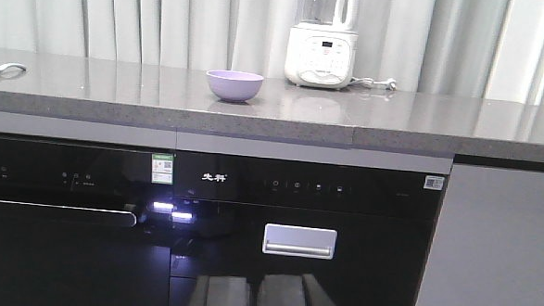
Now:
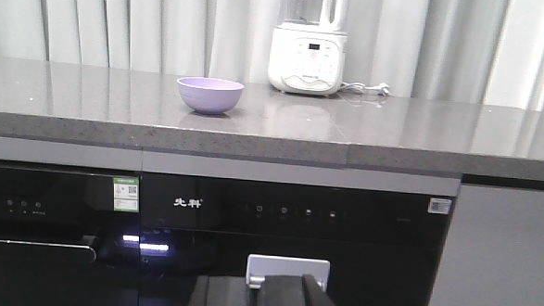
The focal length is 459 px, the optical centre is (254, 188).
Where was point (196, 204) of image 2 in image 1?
[222, 178]
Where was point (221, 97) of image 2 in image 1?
[243, 87]
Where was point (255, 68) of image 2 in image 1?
[273, 64]
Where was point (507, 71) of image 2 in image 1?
[507, 69]
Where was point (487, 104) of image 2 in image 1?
[487, 98]
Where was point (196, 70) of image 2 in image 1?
[220, 66]
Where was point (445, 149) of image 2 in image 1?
[438, 133]
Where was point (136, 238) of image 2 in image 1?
[170, 207]
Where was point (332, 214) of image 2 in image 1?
[339, 189]
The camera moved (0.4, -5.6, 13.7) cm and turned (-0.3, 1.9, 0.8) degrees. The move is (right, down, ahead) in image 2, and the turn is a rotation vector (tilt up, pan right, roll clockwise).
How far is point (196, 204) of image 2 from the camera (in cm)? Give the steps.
In image 1: (222, 178)
Lens distortion: small
Corrected for the turn = (222, 178) rotated by (0.3, -1.9, -0.8) degrees = (207, 176)
Shift in y = 176 - 204 = -28 px
Pixels from centre = 176 - 188 = -12 px
Depth = (focal length * move down - pixels from centre * move ahead) / shift = (459 * (-5.6) - (-12) * 13.7) / (-28) = (-2570.4 - (-164.4)) / (-28) = -2406 / (-28) = 85.9 cm
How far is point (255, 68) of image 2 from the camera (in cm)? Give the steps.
In image 1: (273, 64)
Lens distortion: small
Corrected for the turn = (273, 64) rotated by (0.3, -1.9, -0.8) degrees = (256, 61)
Shift in y = 61 - 68 = -7 px, too small to triangulate
Estimated depth ≈ 140.8 cm
